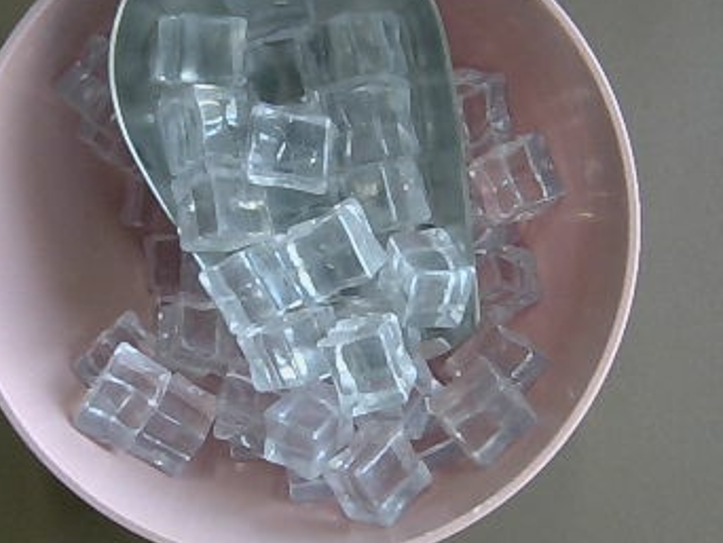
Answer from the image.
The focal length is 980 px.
The actual distance between point column 273, row 248 and point column 396, row 225 is close to 4cm.
The distance from the camera to the pink ice bowl at pixel column 45, row 387 is 30cm.
The camera sees point column 273, row 248 at a depth of 29cm.
The distance separating the pink ice bowl at pixel column 45, row 387 and point column 440, row 334 is roughly 12cm.
Of point column 603, row 41 and point column 396, row 225, the more remote from the camera is point column 603, row 41.
Measured point to point, point column 612, row 7 and point column 216, row 277 are 20cm apart.
Seen from the camera, point column 612, row 7 lies further off than point column 223, row 301 by about 10cm.
